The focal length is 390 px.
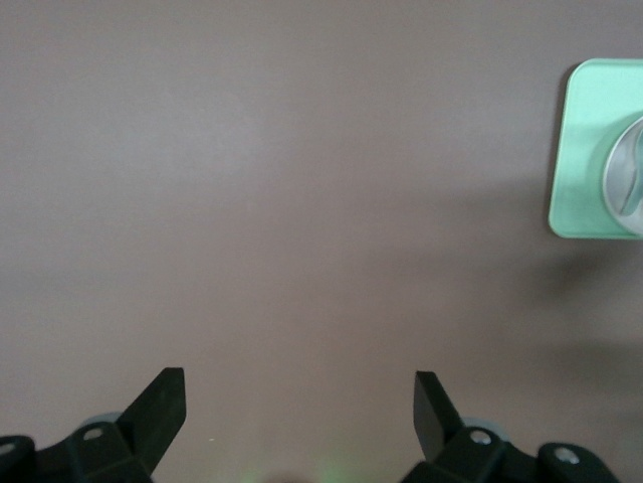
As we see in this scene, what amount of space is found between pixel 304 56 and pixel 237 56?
99 millimetres

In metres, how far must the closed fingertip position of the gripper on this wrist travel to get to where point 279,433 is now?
0.583

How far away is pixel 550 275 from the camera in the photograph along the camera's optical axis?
0.639m

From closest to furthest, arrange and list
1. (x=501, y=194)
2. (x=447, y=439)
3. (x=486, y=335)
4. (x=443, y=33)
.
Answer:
(x=447, y=439), (x=443, y=33), (x=501, y=194), (x=486, y=335)

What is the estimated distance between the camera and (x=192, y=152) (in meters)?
0.594

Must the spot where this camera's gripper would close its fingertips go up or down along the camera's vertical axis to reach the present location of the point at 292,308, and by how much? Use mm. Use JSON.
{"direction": "down", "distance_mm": 40}

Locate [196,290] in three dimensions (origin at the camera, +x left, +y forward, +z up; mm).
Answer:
(209, 633, -72)

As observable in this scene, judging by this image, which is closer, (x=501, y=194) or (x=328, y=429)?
(x=501, y=194)

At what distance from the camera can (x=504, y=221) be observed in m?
0.622

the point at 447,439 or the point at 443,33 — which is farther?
the point at 443,33

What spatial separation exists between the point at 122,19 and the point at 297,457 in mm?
756

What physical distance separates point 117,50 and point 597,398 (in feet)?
3.177

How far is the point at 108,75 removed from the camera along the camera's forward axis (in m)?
0.573

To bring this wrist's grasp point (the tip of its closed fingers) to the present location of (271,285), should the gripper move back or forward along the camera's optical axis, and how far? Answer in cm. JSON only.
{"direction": "forward", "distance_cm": 46.9}

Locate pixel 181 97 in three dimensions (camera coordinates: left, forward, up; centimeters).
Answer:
(21.5, 58.0, 22.2)

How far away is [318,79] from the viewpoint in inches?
22.78

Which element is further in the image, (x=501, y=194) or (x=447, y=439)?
(x=501, y=194)

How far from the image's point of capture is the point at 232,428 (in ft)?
2.219

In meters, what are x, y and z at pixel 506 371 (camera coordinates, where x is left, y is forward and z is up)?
(-0.314, 0.667, -0.217)

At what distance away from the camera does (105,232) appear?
2.013 feet

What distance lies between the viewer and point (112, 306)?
63.5 centimetres

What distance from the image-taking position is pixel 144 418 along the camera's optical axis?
11.8cm

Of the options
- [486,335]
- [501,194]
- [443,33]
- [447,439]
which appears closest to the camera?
[447,439]

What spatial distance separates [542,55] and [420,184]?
260 mm

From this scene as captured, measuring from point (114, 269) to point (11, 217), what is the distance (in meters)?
0.174

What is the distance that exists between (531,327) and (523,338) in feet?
0.076

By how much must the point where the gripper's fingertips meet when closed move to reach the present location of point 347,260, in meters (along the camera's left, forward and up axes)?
(-0.046, 0.464, 0.039)
